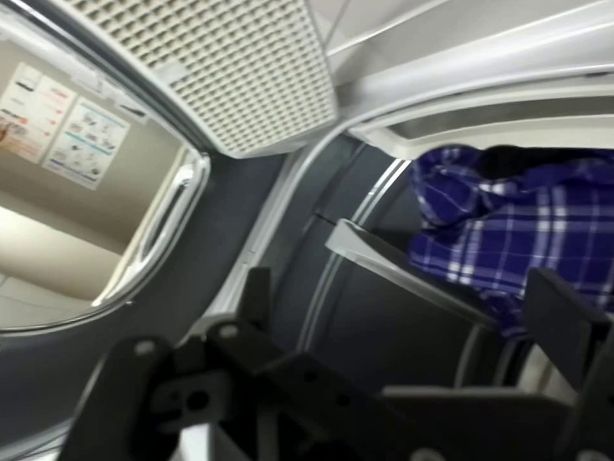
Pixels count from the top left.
is the spot at (91,419) nearer to camera compared to the spot at (197,383)

yes

Kindly provide the distance between the spot at (600,359) and the spot at (469,438).

roughly 37 mm

I'm wondering how far the spot at (612,340) is from the spot at (165,381).

roughly 106 mm

If you measured from the camera, how much farther would the spot at (165,381) be than the spot at (469,438)?

roughly 24 mm

Less than 50 mm from the camera: is that where the spot at (612,340) is?

no

What's the z-distance of the spot at (594,370) from the camera?

roughly 95 mm

Find the depth of the spot at (600,359).

roughly 98 mm

